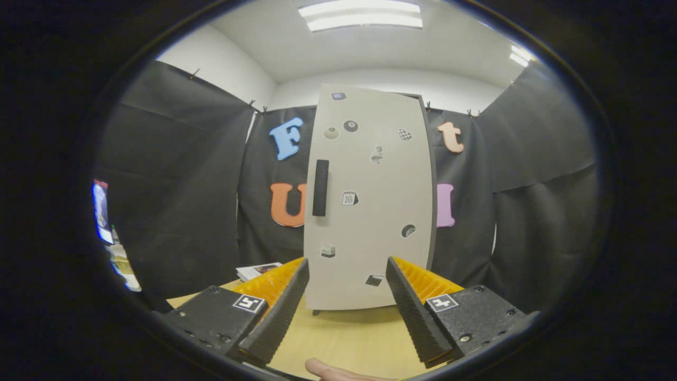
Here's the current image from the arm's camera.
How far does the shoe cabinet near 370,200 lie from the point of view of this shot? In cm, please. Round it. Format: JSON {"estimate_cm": 41}
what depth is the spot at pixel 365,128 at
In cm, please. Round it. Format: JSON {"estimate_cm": 43}
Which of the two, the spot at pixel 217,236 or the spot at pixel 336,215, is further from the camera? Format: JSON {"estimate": "spot at pixel 217,236"}
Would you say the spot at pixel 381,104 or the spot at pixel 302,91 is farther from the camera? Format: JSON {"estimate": "spot at pixel 302,91"}
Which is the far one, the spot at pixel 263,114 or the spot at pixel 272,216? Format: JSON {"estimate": "spot at pixel 263,114"}
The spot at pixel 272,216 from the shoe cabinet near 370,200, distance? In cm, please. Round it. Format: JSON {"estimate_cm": 90}
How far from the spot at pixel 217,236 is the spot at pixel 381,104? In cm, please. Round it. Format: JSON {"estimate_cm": 124}
